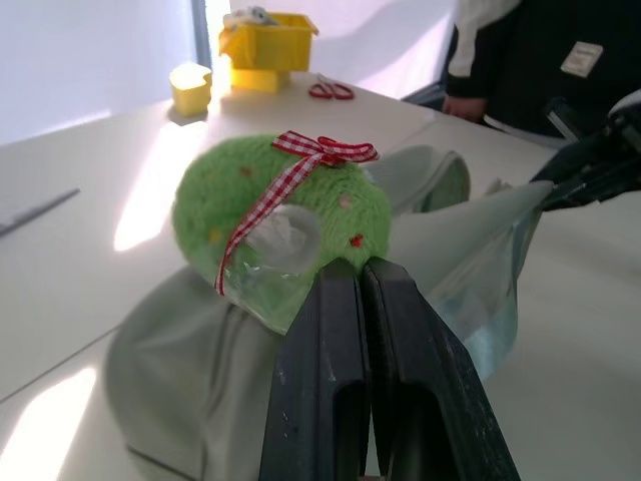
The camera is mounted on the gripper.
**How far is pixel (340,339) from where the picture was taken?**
Approx. 6.6 centimetres.

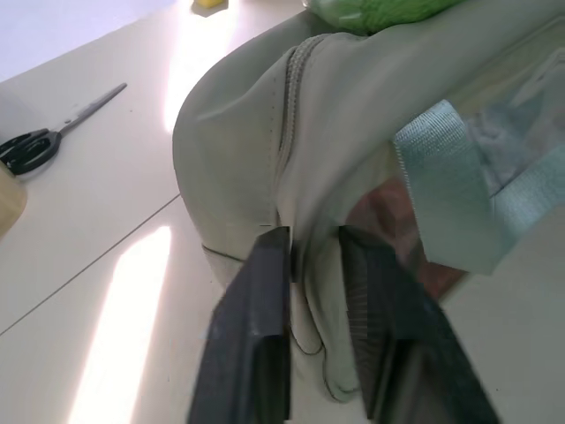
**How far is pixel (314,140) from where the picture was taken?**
Approx. 9.7 centimetres.

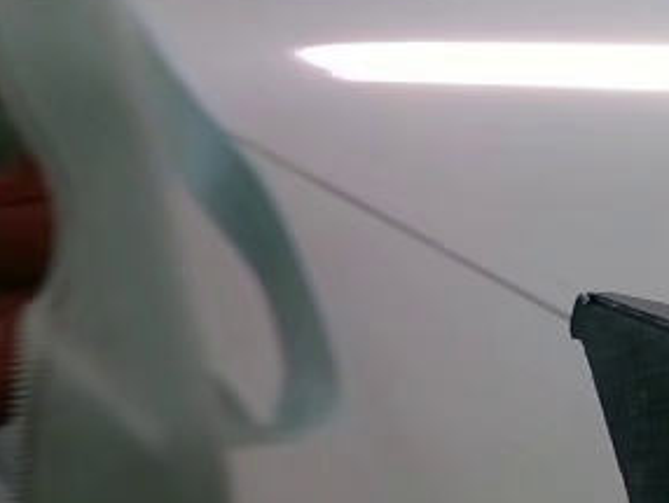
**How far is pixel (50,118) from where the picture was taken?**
Approx. 14.8 centimetres.

